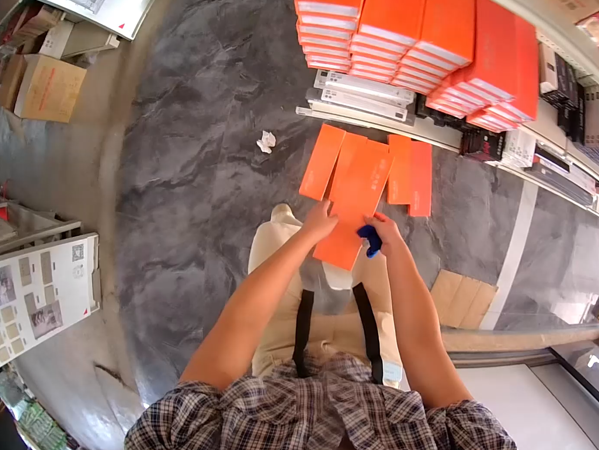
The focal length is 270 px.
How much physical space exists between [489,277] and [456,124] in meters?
0.885

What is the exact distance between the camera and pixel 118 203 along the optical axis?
126.9cm

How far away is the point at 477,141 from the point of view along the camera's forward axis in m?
0.840

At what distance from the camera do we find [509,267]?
1.177 meters

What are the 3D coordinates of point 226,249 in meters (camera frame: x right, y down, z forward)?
(-0.366, 0.121, 1.297)

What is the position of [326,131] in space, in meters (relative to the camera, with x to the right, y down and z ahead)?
(0.107, -0.392, 1.065)

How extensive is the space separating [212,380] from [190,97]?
4.314ft

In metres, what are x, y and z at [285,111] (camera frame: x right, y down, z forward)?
(-0.075, -0.518, 1.142)

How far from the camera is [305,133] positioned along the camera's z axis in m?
1.164

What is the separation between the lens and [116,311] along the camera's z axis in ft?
4.865

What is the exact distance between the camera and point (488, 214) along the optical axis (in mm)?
1139

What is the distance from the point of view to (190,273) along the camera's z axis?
1343 mm

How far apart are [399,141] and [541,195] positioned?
3.398 ft

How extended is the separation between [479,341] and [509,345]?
0.254 metres

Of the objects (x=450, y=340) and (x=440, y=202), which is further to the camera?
(x=450, y=340)

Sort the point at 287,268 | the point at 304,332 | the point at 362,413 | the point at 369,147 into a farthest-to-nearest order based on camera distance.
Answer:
1. the point at 369,147
2. the point at 304,332
3. the point at 287,268
4. the point at 362,413

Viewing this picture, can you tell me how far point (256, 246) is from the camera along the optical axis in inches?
28.45

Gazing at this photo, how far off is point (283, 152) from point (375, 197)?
2.180 feet

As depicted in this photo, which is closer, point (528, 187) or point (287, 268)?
point (287, 268)

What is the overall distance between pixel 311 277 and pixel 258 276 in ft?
2.789

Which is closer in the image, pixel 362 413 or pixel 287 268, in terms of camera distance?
pixel 362 413

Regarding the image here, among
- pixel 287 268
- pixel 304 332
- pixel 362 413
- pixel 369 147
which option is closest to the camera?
pixel 362 413

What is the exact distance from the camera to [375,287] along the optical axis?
0.649m
